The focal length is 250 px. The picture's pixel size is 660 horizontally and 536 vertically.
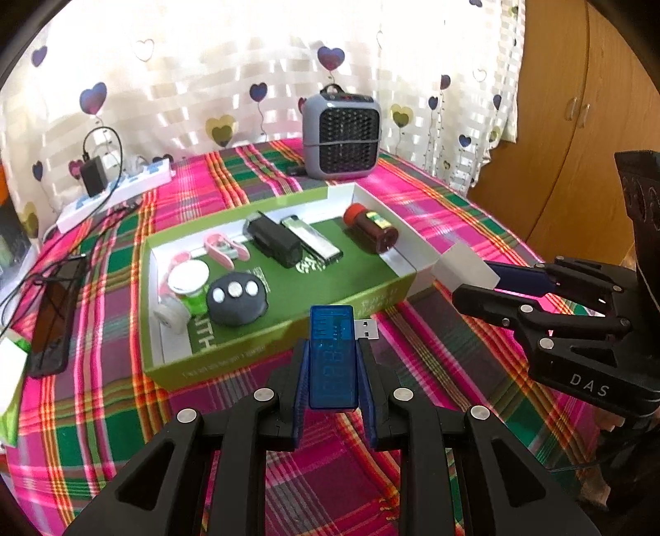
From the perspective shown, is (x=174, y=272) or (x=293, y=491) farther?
(x=174, y=272)

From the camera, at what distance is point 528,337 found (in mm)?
85

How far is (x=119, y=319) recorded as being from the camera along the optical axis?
171 mm

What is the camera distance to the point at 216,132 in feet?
1.403

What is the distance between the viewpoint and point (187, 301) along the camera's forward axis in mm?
170

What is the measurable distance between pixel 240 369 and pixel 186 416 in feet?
0.328

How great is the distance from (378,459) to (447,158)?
97.3 cm

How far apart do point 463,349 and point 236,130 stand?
0.550 m

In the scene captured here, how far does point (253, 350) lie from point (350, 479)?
0.330 feet

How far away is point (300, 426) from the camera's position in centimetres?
7.4

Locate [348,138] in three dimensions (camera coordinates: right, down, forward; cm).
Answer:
(2.6, -19.4, 30.9)

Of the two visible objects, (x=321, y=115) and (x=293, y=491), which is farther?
(x=321, y=115)

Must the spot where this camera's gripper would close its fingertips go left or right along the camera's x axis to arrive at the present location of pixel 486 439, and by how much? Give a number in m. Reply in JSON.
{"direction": "right", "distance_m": 0.044}

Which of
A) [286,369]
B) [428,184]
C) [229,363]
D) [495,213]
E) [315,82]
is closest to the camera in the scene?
[286,369]

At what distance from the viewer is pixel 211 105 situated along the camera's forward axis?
378mm

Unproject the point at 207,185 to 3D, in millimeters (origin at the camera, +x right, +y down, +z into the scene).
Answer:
(-188, -146, 340)

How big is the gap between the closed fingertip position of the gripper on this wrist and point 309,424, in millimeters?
56

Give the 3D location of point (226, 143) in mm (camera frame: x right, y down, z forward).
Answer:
(-220, -293, 455)

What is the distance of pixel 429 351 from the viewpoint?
180 millimetres

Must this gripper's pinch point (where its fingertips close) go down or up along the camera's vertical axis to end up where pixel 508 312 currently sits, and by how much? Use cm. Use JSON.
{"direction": "up", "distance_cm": 1.8}

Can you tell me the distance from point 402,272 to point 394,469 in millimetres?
170

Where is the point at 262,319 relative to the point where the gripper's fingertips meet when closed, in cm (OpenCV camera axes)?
(-5.1, -0.5, 5.6)

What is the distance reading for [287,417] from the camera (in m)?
0.070

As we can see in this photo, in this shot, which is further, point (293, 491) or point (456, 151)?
point (456, 151)

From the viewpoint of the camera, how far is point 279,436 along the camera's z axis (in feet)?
0.208

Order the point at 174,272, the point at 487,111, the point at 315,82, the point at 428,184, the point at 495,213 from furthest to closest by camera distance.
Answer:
1. the point at 495,213
2. the point at 487,111
3. the point at 315,82
4. the point at 428,184
5. the point at 174,272

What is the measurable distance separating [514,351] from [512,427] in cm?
7.3
